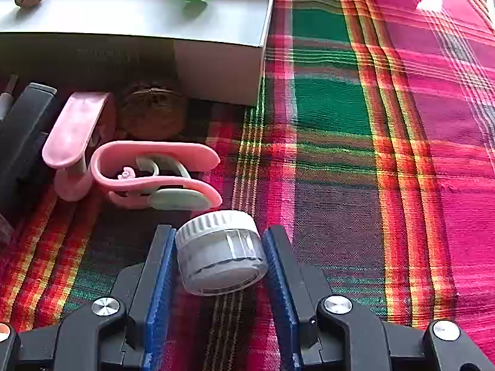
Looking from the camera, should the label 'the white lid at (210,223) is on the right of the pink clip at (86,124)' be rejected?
No

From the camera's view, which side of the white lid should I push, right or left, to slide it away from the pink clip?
Left

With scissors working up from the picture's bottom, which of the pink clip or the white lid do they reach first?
The white lid

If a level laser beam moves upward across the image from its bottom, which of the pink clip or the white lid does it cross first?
The white lid

